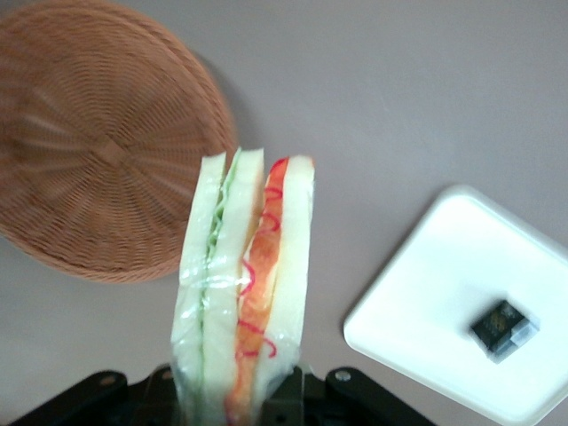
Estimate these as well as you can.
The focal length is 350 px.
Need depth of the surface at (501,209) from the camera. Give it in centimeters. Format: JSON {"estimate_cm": 44.3}
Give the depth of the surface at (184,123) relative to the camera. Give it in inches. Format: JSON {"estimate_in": 15.5}
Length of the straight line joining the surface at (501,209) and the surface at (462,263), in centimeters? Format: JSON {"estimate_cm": 8.5}
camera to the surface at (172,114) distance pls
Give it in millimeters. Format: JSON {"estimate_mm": 390}
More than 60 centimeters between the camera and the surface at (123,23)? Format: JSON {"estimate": false}
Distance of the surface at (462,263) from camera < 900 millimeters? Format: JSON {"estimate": true}
